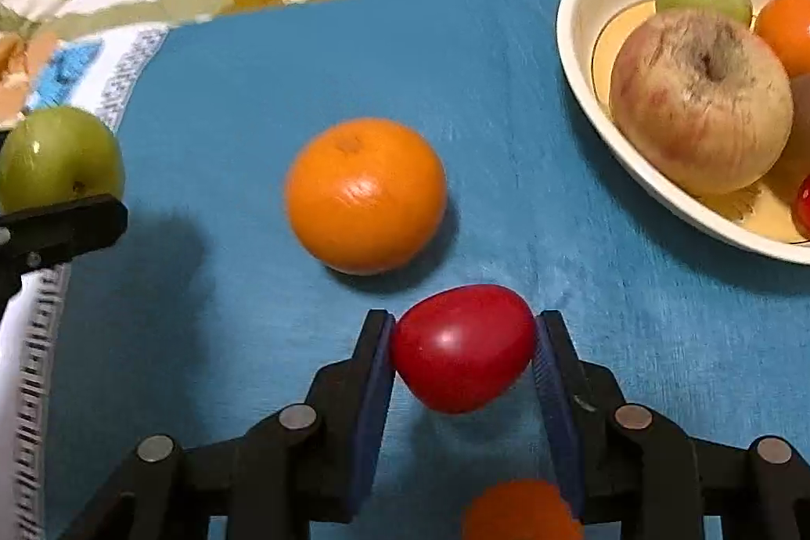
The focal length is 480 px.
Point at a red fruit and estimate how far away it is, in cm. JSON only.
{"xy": [464, 348], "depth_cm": 10.0}
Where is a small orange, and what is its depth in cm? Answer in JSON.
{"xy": [523, 532], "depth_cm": 11.1}
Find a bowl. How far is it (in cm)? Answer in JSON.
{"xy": [577, 47], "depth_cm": 20.2}
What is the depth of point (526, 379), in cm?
15.9
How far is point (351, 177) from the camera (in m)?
0.152
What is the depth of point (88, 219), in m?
0.114
